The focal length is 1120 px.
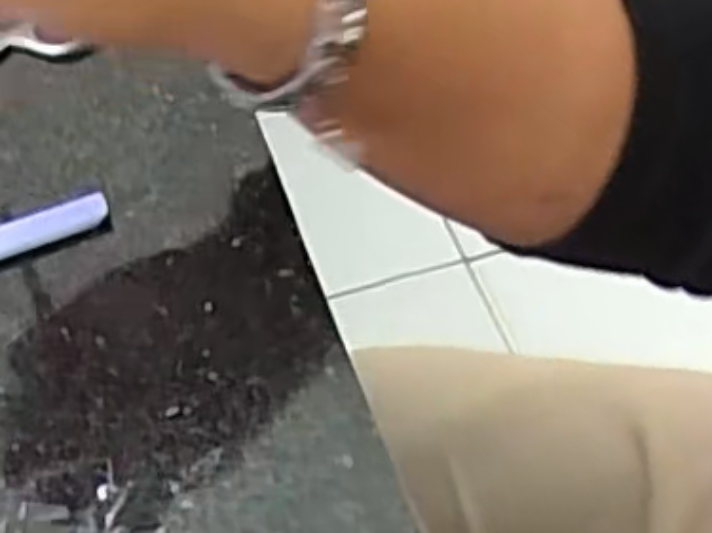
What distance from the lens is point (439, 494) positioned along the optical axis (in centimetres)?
52.7

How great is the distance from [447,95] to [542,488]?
28.3cm

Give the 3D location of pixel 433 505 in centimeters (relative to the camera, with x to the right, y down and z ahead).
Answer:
(3.5, 10.9, 53.2)

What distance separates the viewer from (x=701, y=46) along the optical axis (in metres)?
0.324

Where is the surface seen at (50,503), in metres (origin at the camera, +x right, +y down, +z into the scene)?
(-0.064, 0.049, 0.238)

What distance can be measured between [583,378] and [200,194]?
1.006 feet

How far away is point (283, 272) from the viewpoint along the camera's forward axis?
275 mm

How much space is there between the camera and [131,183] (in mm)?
292

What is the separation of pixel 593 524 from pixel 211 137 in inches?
11.32

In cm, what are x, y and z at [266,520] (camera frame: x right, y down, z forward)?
(-1.9, 5.2, 23.6)

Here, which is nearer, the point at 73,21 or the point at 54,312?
the point at 73,21

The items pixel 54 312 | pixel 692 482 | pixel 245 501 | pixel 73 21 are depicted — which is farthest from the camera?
pixel 692 482

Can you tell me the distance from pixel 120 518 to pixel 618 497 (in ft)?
1.046

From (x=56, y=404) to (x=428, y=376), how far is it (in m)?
0.318

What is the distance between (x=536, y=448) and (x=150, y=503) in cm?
30.3

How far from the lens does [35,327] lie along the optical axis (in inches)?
10.37

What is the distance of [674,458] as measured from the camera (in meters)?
0.494

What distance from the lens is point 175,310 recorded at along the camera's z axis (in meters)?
0.269

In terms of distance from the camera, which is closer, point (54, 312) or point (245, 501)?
point (245, 501)

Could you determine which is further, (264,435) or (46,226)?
(46,226)

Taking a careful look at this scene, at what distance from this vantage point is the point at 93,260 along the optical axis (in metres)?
0.276

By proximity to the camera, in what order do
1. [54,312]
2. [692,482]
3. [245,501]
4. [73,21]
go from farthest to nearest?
[692,482] → [54,312] → [245,501] → [73,21]

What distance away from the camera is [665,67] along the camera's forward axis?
32.4cm
